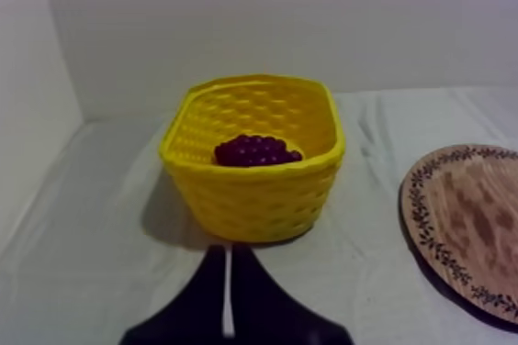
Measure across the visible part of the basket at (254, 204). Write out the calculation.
Real size: about 17.4 cm
Opposite edges: (162, 158), (341, 158)
Apparent size = 341 - 162 = 179 px
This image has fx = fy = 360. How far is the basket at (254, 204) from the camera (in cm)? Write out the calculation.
Distance from the camera = focal length * real size / apparent size = 360 * 17.4 / 179 = 35.0 cm
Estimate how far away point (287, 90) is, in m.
0.496
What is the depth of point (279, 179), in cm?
32.5
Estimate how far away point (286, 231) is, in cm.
37.9
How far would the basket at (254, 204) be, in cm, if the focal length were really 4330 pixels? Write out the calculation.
Distance from the camera = focal length * real size / apparent size = 4330 * 17.4 / 179 = 420.9 cm
